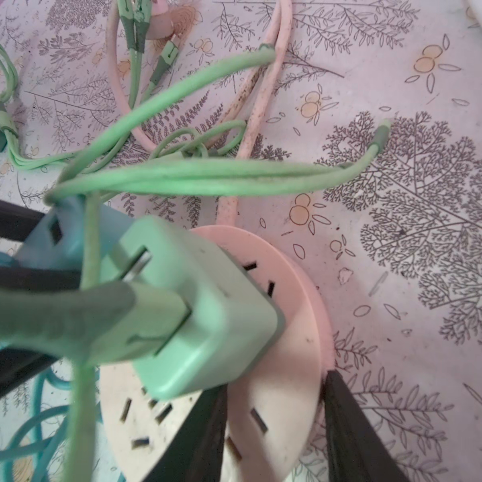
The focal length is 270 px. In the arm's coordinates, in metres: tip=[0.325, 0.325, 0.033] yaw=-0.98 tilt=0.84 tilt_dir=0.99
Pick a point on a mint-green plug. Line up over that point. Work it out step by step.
Mint-green plug: at (204, 308)
Spot straight below the gripper: (273, 388)
Offset right in the image: about 0.000 m
Offset up in the image: about 0.023 m
Image right, in the arm's axes = (cos(yaw), sin(yaw)) = (cos(-0.98), sin(-0.98)) = (0.557, -0.830)
Image up, in the arm's axes = (-sin(yaw), cos(yaw)) = (0.830, 0.557)
Move = offset right * image right + offset up * image up = 0.000 * (0.557, -0.830) + 0.023 * (0.830, 0.557) = (0.019, 0.013) m
Goal = tip + move = (0.325, 0.325) + (0.019, 0.013) = (0.344, 0.338) m
Length of the move = sqrt(0.019^2 + 0.013^2) = 0.023 m
Lined up to begin with (within 0.02 m)? 0.023 >= 0.02, so no
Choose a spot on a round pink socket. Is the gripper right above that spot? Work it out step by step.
Round pink socket: at (283, 325)
Spot straight below the gripper: (273, 388)
Offset right in the image: about 0.006 m
Offset up in the image: about 0.019 m
Image right, in the arm's axes = (cos(yaw), sin(yaw)) = (cos(-0.98), sin(-0.98)) = (0.557, -0.830)
Image up, in the arm's axes = (-sin(yaw), cos(yaw)) = (0.830, 0.557)
Move = offset right * image right + offset up * image up = 0.006 * (0.557, -0.830) + 0.019 * (0.830, 0.557) = (0.019, 0.006) m
Goal = tip + move = (0.325, 0.325) + (0.019, 0.006) = (0.344, 0.331) m
Length of the move = sqrt(0.019^2 + 0.006^2) = 0.01992 m
Lined up (within 0.02 m)? 0.01992 < 0.02, so yes
